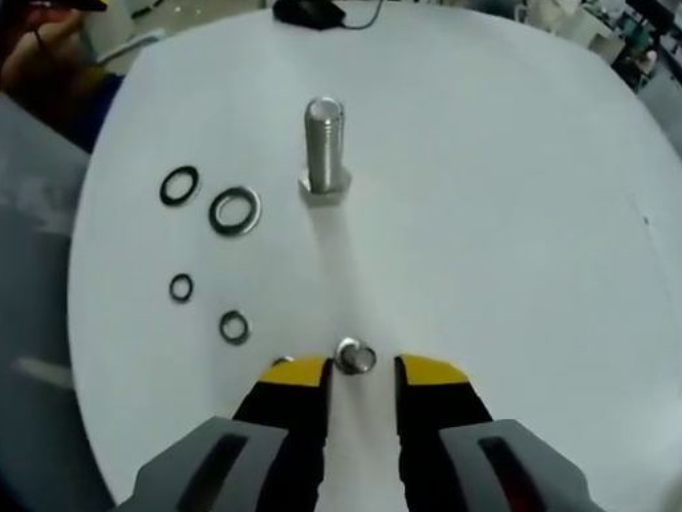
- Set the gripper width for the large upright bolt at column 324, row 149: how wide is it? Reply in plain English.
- About 0.019 metres across.
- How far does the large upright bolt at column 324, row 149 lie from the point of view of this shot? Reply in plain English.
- 0.138 metres.
